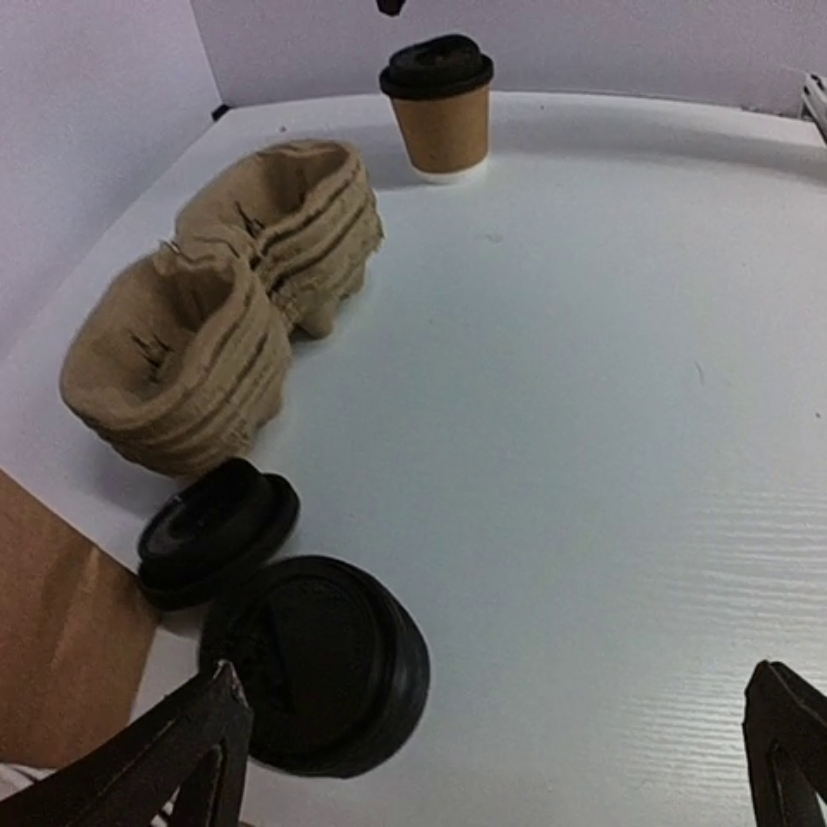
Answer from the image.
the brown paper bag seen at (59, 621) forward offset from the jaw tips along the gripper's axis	2.5 inches.
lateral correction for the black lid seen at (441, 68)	Left.
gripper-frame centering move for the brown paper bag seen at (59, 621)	Left by 7.1 inches, then down by 2.8 inches.
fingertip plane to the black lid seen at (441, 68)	15.1 inches.
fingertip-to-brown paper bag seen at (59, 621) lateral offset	Left by 7.1 inches.
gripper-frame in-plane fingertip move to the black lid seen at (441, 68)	Left by 1.7 inches, then up by 5.8 inches.
